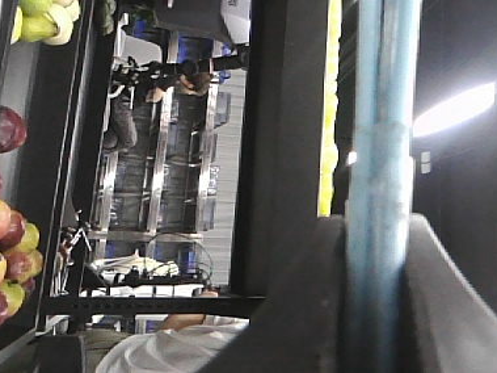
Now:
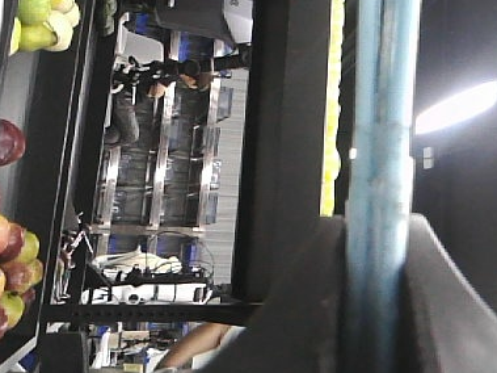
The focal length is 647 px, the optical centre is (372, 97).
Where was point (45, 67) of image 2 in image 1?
[45, 61]
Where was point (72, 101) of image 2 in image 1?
[72, 94]
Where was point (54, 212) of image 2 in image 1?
[54, 202]
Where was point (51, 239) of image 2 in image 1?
[51, 231]
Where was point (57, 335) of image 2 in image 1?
moved
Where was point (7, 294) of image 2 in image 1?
[7, 282]
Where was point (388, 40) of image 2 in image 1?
moved
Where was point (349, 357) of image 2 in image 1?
on the gripper
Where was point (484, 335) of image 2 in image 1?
on the gripper
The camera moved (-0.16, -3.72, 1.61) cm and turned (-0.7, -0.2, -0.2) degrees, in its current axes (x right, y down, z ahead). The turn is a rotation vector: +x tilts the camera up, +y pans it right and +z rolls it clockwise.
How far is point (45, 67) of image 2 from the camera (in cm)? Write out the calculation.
Same point in image 1: (45, 61)
Lens distortion: small
Without the rotation = (45, 61) rotated by (0.7, 0.2, 0.2) degrees = (48, 52)
Shift in y = 52 − 67 = -15 px
Pixels from centre = 52 − 97 = -45 px
Depth = (focal length × move down − pixels from centre × move ahead) / shift = (647 × (-3.72) − (-45) × 1.61) / (-15) = (-2406.84 − (-72.45)) / (-15) = -2334.39 / (-15) = 155.6 cm
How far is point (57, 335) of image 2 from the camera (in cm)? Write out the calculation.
Same point in image 1: it moved, so can't triangulate
Depth by eye ≈ 37.2 cm
